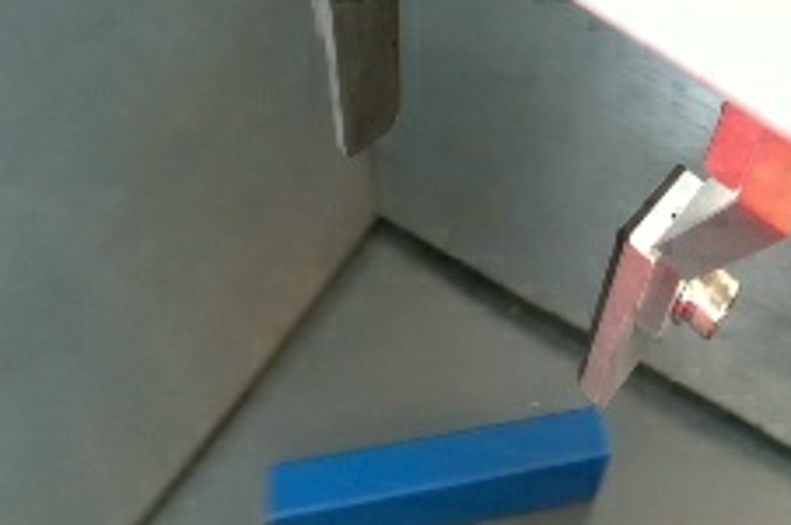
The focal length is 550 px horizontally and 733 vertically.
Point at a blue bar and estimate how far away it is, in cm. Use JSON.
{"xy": [439, 484], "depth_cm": 23.5}
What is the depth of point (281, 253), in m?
0.308
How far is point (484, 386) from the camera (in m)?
0.298
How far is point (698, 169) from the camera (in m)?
0.279
